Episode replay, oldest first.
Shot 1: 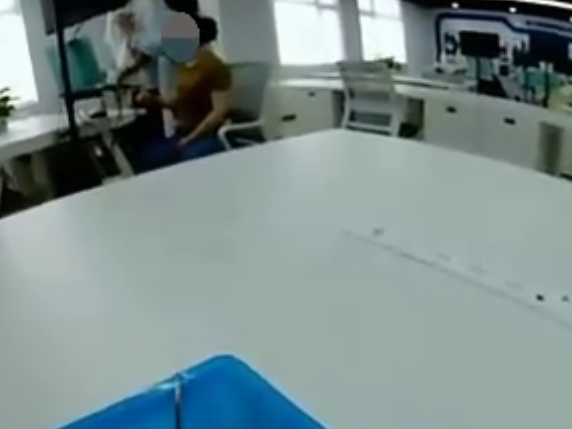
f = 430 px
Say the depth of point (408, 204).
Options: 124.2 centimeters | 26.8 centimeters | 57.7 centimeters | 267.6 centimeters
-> 57.7 centimeters
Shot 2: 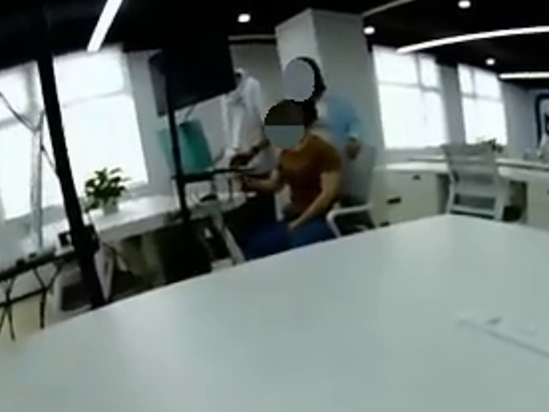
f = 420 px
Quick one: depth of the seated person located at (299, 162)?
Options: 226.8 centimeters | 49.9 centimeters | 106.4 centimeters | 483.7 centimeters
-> 226.8 centimeters
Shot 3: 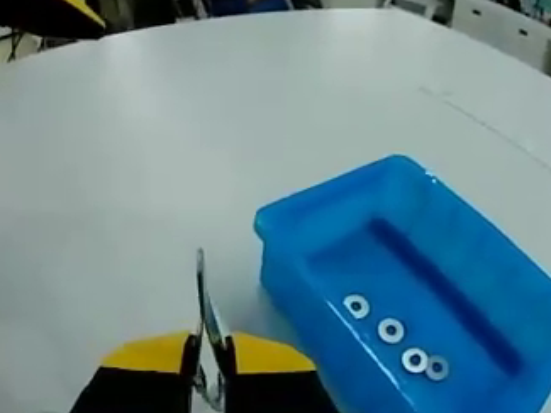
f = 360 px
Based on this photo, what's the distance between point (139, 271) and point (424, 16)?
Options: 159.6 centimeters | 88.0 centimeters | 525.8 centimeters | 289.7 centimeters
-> 289.7 centimeters
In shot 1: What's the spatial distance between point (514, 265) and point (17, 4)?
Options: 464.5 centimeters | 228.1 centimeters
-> 464.5 centimeters
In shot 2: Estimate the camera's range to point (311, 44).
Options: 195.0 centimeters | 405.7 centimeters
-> 405.7 centimeters
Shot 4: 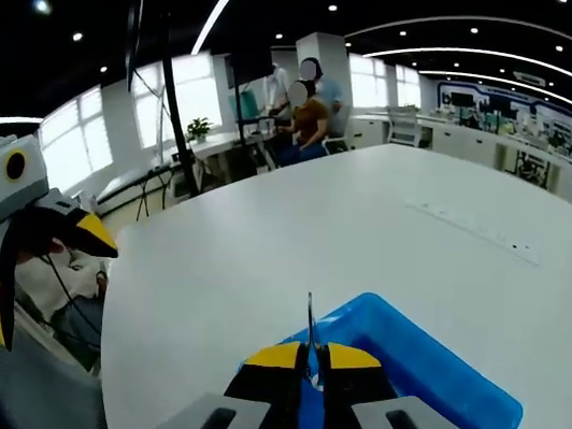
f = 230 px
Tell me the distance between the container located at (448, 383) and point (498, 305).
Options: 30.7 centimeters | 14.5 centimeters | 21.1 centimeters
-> 14.5 centimeters
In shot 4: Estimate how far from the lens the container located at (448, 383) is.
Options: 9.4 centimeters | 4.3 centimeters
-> 9.4 centimeters
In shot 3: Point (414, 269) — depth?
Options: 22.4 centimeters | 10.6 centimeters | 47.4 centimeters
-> 22.4 centimeters
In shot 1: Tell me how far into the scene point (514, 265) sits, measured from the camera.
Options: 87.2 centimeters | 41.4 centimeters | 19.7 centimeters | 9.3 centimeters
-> 41.4 centimeters
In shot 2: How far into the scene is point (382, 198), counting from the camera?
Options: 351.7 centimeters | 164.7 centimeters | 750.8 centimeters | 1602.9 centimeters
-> 351.7 centimeters
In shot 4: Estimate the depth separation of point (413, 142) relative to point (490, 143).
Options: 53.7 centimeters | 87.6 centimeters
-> 87.6 centimeters
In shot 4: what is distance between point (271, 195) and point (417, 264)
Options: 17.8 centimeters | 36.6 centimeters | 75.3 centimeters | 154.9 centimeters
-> 36.6 centimeters
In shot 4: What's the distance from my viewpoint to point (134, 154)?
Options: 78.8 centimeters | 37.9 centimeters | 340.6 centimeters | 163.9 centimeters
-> 340.6 centimeters
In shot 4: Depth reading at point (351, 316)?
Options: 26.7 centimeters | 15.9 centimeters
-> 15.9 centimeters
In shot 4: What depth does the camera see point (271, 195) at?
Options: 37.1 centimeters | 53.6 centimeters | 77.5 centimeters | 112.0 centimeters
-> 53.6 centimeters
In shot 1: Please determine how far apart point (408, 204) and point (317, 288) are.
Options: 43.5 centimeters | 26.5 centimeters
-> 26.5 centimeters
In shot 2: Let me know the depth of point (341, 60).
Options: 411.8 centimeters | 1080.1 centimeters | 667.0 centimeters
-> 411.8 centimeters
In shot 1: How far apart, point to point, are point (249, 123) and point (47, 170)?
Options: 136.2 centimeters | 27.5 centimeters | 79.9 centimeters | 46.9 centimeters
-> 136.2 centimeters
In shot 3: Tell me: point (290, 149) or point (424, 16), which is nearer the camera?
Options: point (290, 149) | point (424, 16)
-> point (290, 149)
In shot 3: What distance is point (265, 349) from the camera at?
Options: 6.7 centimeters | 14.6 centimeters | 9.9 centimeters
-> 9.9 centimeters
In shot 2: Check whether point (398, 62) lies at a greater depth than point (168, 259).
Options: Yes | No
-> Yes
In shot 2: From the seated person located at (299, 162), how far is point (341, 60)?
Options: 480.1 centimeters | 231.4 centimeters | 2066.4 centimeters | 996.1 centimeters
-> 231.4 centimeters
